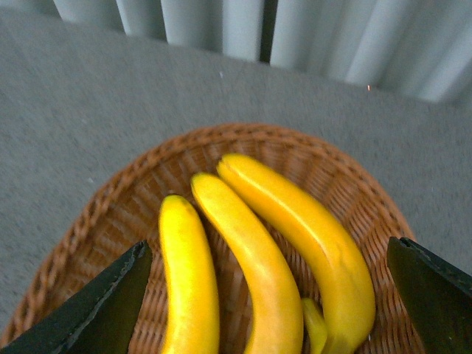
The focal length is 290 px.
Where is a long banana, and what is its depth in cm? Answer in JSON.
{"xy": [192, 332], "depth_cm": 19.5}
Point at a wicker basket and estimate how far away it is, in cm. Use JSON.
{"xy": [119, 217], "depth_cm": 24.2}
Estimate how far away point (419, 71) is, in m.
0.420
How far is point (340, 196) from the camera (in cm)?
26.1
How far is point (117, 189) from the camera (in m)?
0.236
